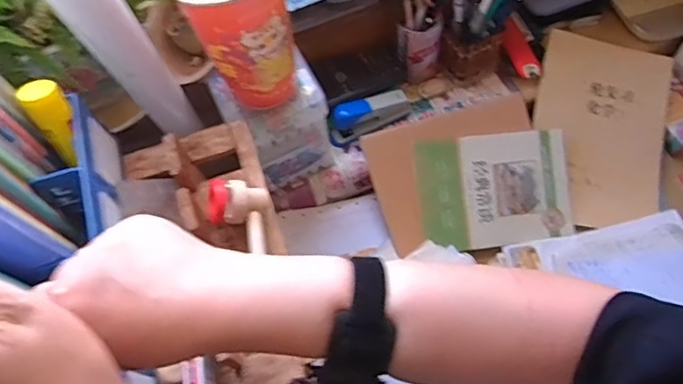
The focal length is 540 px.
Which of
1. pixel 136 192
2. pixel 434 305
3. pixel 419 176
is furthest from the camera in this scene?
pixel 419 176

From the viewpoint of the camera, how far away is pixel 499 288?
309 millimetres

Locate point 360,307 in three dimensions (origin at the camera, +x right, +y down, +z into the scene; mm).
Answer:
(11, 64, 305)

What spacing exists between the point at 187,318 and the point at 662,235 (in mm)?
650

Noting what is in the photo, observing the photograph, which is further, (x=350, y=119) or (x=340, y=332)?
(x=350, y=119)

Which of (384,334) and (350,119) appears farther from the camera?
(350,119)

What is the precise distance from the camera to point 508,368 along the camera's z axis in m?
0.302

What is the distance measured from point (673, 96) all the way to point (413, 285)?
2.500 feet

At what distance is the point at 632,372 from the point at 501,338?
6.6 cm

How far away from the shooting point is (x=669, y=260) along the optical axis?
0.692m

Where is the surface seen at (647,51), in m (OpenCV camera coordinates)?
(0.493, -0.226, 0.831)

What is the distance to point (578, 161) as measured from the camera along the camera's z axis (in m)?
0.811

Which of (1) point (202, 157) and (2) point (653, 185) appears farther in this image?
(2) point (653, 185)

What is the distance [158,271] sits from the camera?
310 mm

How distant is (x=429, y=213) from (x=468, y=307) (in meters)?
0.465

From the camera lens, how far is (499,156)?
0.788 m

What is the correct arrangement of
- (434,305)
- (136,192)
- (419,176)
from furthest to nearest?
(419,176)
(136,192)
(434,305)

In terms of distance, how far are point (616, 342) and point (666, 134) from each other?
66.7 centimetres

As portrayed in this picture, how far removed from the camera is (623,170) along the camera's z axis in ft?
2.652

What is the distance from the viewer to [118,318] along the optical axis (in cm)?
29.8

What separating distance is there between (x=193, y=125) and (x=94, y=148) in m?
0.207

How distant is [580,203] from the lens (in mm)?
798

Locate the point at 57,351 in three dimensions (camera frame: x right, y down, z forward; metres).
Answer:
(-0.125, 0.070, 0.255)
